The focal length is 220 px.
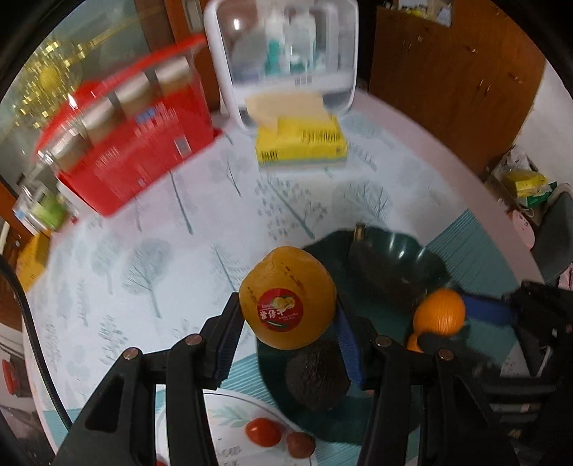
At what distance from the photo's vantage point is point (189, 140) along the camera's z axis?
33.9 centimetres

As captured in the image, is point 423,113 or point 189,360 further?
point 423,113

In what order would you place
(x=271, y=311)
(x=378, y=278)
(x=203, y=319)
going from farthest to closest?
(x=203, y=319)
(x=378, y=278)
(x=271, y=311)

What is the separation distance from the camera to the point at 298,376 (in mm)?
154

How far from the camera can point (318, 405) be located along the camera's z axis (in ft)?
0.482

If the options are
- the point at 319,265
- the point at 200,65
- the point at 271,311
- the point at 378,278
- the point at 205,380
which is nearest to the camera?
the point at 205,380

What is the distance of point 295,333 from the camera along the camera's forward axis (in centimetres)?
9.0

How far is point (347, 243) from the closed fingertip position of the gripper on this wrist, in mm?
139

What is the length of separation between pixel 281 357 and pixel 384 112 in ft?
1.729

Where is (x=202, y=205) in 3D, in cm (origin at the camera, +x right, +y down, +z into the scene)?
(-12.6, -5.6, 31.5)

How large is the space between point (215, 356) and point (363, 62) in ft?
7.739

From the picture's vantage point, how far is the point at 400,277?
0.206 meters

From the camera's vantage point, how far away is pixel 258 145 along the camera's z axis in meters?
0.300

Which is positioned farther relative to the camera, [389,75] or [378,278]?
[389,75]

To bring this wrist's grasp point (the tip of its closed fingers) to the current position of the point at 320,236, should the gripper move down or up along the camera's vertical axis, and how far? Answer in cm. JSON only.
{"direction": "up", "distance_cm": 4.3}

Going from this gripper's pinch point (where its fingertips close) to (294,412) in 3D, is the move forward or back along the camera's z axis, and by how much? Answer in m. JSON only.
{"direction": "forward", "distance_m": 0.032}

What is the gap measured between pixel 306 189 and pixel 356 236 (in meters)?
0.112

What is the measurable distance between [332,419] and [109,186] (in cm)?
45.5

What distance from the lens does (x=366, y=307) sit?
222mm

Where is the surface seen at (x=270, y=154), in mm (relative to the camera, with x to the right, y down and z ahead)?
(-21, -128, 301)

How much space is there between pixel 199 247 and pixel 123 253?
5.89 inches

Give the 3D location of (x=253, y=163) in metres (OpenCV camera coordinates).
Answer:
(-0.053, -0.132, 0.348)

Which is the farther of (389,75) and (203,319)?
(389,75)

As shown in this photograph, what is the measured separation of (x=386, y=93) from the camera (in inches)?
59.04

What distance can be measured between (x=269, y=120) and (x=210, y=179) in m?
0.139

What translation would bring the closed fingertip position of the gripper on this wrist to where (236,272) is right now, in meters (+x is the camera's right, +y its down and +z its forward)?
(-0.059, 0.002, 0.131)

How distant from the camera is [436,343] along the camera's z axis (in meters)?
0.095
